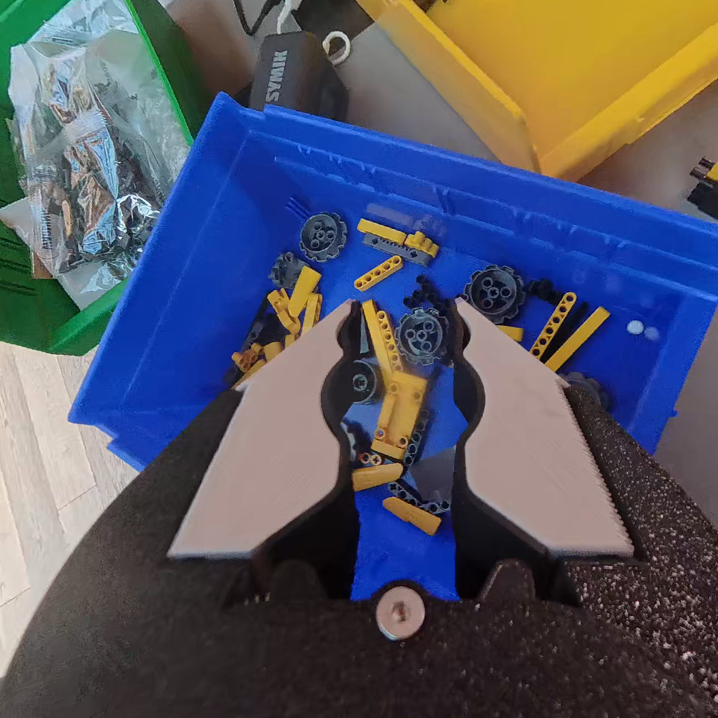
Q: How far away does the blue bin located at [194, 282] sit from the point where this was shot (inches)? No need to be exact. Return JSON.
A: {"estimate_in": 11}
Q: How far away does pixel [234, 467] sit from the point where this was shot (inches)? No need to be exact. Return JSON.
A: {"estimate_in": 3}
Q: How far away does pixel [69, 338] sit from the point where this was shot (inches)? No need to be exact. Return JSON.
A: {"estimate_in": 14}
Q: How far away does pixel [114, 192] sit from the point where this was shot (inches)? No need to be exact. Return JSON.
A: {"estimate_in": 13}
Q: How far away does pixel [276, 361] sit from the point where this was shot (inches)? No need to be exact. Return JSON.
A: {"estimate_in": 4}
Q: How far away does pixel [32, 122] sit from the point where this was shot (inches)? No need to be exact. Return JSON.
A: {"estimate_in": 14}
